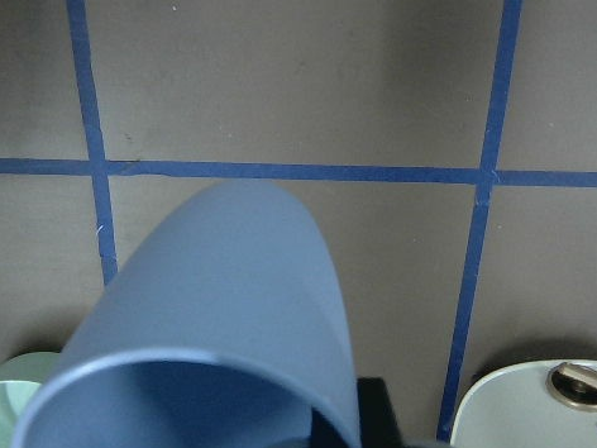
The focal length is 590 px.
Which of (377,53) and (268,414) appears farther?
(377,53)

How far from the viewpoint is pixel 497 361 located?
1.371 feet

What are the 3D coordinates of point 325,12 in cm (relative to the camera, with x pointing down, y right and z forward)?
(-11.5, 1.5, 31.6)

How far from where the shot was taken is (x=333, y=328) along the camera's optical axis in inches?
5.69

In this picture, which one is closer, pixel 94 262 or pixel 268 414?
pixel 268 414

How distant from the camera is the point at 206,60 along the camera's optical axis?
1.080 feet

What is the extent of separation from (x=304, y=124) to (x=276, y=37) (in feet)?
0.17

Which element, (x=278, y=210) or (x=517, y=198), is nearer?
(x=278, y=210)

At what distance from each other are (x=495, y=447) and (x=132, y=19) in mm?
327

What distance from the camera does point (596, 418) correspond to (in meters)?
0.35

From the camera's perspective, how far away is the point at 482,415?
38.5 cm

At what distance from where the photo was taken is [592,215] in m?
0.37

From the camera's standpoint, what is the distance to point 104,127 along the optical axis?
0.35 metres

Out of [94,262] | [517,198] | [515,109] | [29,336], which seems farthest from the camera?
[29,336]

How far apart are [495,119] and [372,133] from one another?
0.07 metres

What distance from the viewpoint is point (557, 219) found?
36.9 cm

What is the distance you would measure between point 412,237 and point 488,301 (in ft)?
0.24

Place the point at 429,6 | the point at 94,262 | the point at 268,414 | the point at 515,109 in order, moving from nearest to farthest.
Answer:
the point at 268,414
the point at 429,6
the point at 515,109
the point at 94,262

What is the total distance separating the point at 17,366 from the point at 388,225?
0.865 ft

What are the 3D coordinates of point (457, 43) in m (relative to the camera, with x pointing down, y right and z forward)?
(-0.100, 0.088, 0.323)

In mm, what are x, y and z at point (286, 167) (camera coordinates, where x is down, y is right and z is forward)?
(-34, -7, 357)

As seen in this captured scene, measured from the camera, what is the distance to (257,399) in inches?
7.50

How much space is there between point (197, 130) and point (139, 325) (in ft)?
0.80
